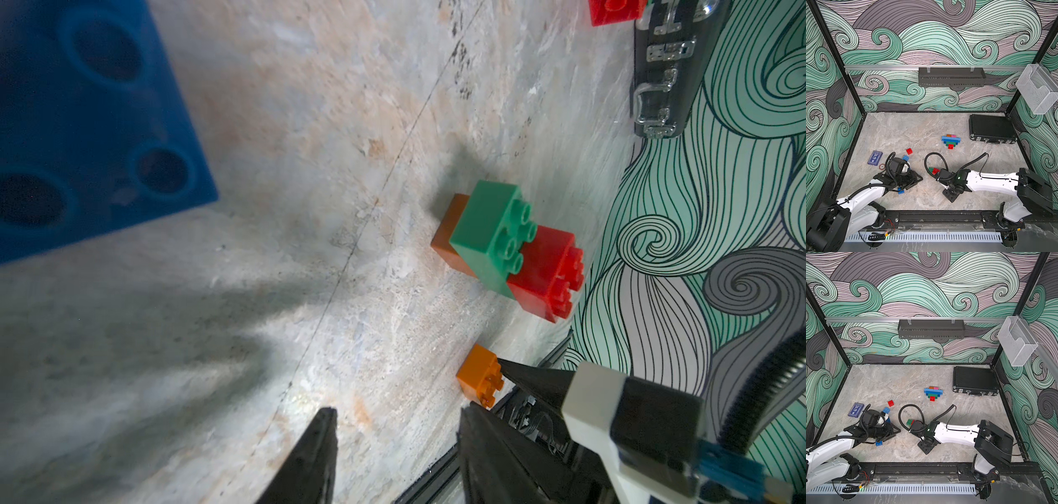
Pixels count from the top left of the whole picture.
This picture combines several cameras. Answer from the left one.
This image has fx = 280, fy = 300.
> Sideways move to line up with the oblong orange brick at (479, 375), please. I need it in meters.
0.064 meters right
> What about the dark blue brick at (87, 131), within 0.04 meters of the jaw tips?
no
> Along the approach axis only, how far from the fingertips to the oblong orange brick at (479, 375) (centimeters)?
9.5 centimeters
